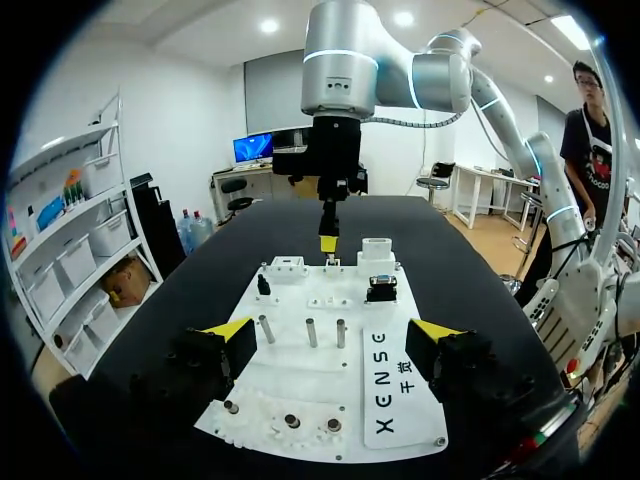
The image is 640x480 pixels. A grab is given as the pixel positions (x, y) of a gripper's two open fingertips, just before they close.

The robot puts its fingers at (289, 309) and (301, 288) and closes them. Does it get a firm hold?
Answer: No

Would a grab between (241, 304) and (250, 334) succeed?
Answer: No

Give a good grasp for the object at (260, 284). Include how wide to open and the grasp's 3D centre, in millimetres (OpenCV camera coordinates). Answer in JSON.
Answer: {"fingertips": [[253, 297], [278, 291]], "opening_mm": 38, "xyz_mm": [-91, 72, 286]}

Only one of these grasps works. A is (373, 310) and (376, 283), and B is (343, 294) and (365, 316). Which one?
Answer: A

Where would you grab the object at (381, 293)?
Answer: [[351, 293], [411, 299]]

